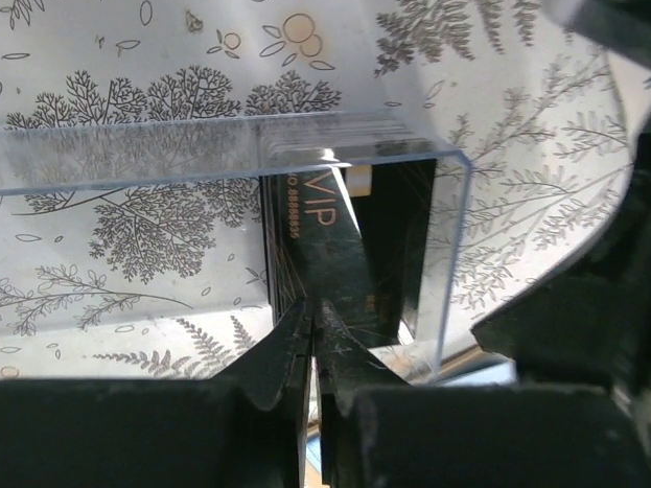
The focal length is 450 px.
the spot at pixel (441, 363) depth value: 263 mm
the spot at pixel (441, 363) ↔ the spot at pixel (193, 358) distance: 140 mm
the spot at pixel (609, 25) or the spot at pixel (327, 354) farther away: the spot at pixel (327, 354)
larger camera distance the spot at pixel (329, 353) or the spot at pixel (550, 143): the spot at pixel (550, 143)
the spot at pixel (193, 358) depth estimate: 225 mm
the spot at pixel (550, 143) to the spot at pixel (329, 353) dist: 168 mm
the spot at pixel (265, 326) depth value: 226 mm
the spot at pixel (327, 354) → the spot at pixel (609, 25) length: 74 mm
